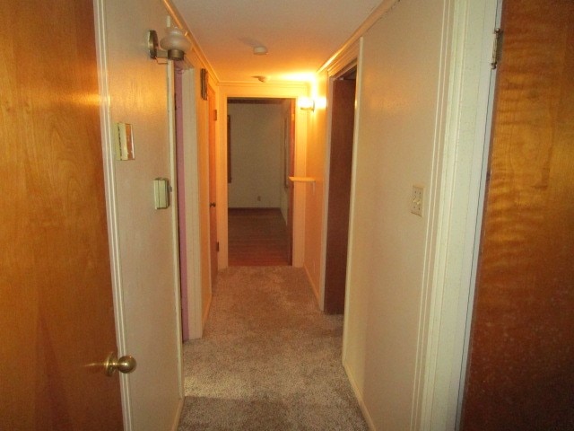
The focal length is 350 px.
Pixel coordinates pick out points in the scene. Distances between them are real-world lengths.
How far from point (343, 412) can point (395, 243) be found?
107 cm

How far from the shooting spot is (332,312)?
123 inches

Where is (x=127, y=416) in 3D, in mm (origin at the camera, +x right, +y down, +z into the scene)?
(-504, 634, 1092)

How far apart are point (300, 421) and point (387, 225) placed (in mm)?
1171

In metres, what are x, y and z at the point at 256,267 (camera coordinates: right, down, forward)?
(-0.39, 0.64, 4.31)

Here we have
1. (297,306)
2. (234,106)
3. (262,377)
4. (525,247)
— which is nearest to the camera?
(525,247)

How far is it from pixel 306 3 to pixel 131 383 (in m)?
1.79

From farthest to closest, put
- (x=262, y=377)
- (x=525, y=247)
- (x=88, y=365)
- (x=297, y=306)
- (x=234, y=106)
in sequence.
(x=234, y=106)
(x=297, y=306)
(x=262, y=377)
(x=525, y=247)
(x=88, y=365)

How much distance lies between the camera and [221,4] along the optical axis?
1.71 metres

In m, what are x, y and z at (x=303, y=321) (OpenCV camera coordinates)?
(0.14, 0.91, 2.98)

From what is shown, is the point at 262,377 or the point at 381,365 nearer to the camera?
the point at 381,365

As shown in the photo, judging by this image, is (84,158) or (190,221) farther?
(190,221)

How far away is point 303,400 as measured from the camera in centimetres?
204

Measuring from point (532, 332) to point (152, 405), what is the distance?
146 centimetres

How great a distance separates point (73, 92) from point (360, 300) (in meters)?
1.73

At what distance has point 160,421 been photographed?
4.95 ft

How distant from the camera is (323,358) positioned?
8.04ft

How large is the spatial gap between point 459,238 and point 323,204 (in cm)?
189

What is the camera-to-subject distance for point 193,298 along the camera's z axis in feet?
8.41

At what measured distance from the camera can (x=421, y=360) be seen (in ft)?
4.24

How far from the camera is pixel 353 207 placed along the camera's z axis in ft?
7.02

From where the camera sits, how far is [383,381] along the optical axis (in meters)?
1.66
